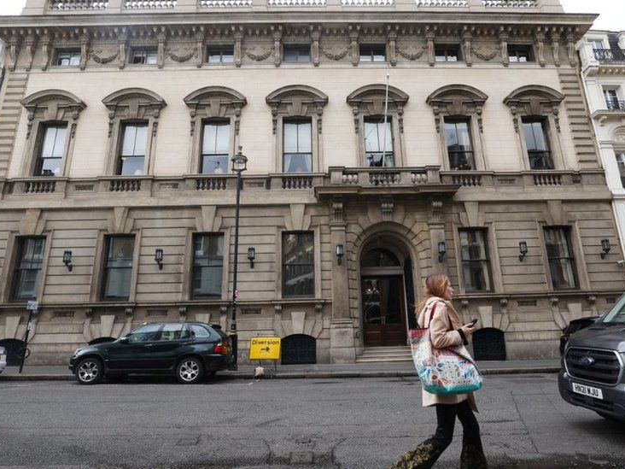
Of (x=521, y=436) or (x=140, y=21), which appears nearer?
(x=521, y=436)

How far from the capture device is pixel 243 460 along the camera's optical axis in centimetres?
440

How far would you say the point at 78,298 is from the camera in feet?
48.2

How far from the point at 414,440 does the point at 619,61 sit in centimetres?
2119

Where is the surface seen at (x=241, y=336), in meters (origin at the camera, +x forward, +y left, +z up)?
(14.33, 2.63, -3.73)

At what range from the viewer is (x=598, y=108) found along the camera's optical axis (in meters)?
17.8

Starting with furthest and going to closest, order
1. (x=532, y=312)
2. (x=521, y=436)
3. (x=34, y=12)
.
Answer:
(x=34, y=12), (x=532, y=312), (x=521, y=436)

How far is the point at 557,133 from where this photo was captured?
57.0 feet

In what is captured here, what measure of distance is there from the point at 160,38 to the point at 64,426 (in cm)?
1715

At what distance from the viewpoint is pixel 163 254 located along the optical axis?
49.8 ft

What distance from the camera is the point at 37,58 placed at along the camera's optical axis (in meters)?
17.7

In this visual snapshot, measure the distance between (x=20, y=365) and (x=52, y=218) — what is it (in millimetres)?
5616

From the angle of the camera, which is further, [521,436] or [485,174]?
[485,174]

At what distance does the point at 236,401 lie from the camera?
7654 millimetres

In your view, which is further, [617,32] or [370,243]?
[617,32]

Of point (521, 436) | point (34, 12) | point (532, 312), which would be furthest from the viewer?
point (34, 12)

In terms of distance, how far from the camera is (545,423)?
5.75m

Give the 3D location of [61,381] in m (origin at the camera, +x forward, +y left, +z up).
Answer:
(11.13, 7.28, -4.24)

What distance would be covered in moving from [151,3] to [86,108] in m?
6.09

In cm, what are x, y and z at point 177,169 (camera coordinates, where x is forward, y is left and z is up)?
(1635, 571, 273)

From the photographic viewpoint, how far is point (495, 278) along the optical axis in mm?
15299

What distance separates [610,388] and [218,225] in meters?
13.3

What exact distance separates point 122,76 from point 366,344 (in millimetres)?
15762
